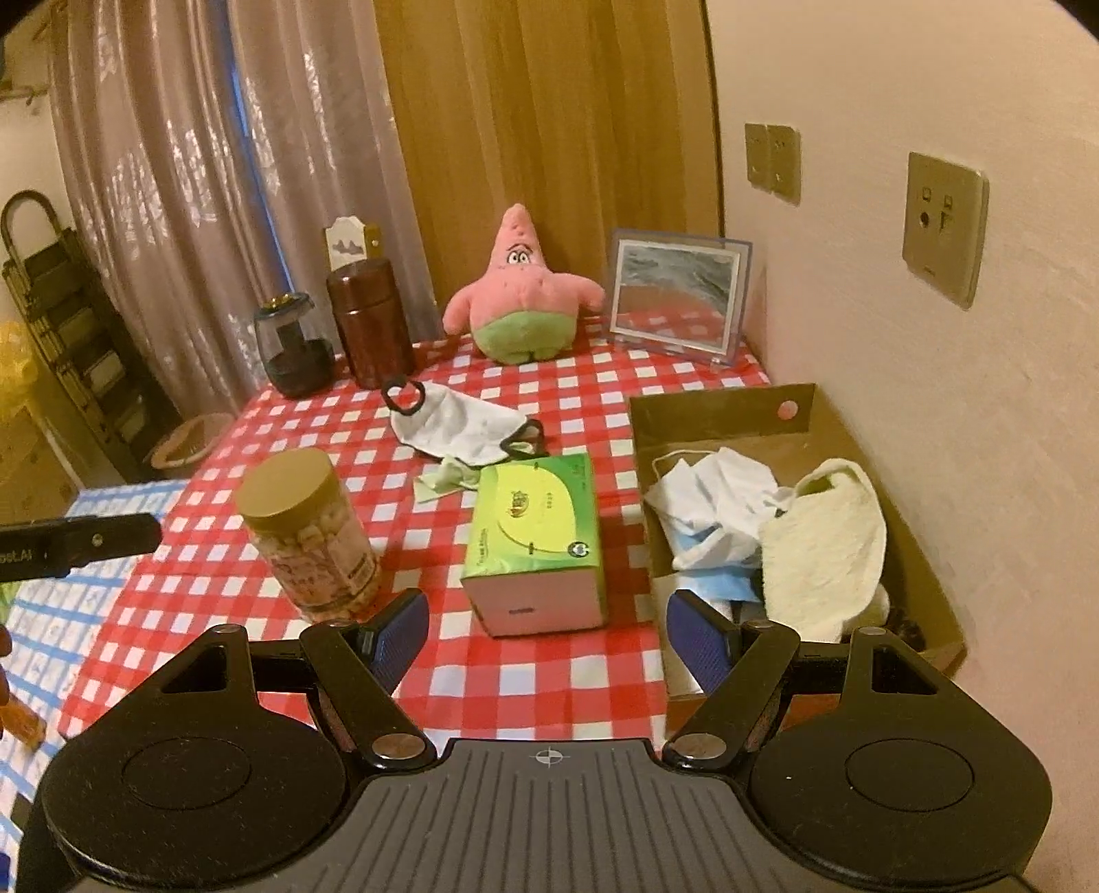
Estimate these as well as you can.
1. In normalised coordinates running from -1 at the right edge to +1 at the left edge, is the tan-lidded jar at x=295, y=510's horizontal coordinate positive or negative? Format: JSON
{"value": "positive"}
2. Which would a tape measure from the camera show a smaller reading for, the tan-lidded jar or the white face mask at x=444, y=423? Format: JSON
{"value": "the tan-lidded jar"}
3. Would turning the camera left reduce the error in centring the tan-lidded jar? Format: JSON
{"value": "yes"}
